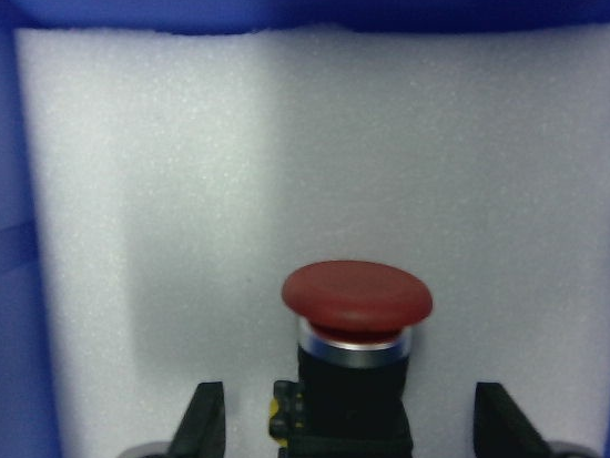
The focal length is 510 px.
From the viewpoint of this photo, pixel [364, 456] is 14 cm away.
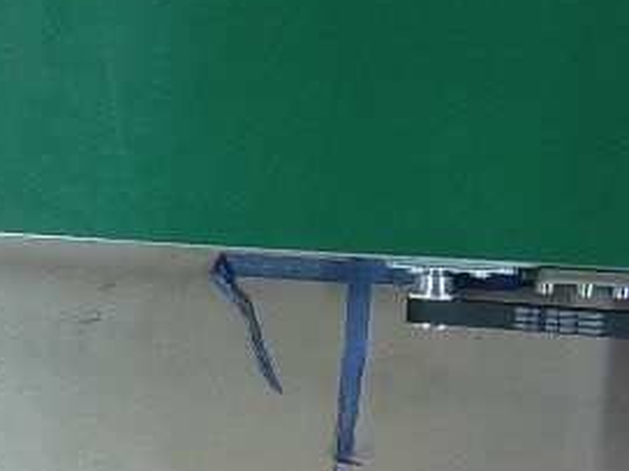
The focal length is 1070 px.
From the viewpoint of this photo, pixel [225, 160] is 40 cm away.
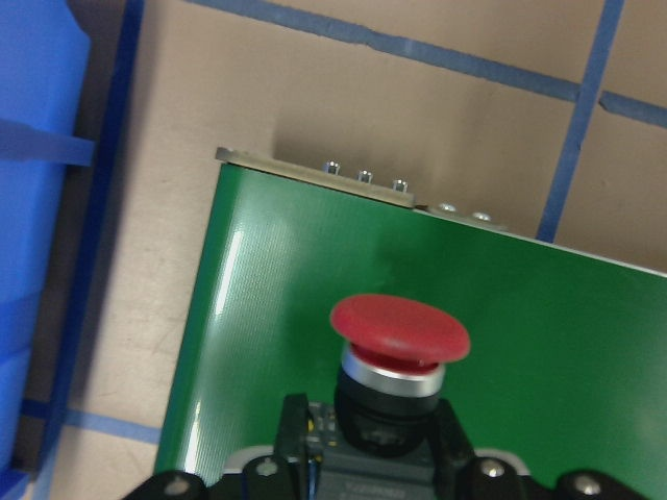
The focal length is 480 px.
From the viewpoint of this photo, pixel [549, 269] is 19 cm away.
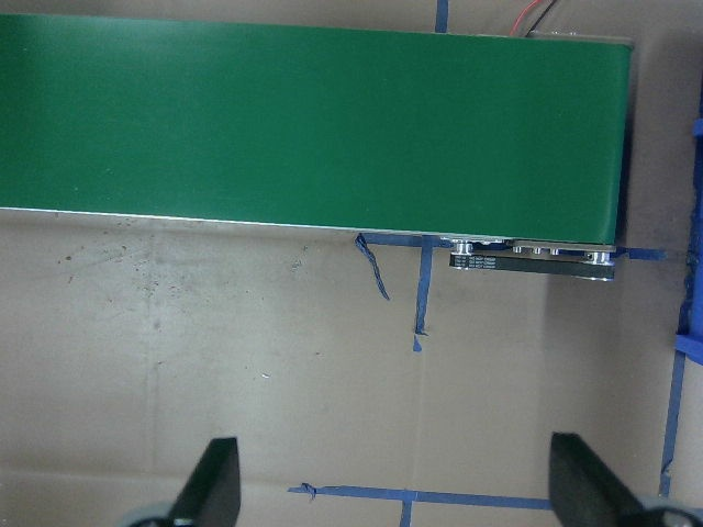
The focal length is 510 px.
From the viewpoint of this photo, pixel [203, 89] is 39 cm away.
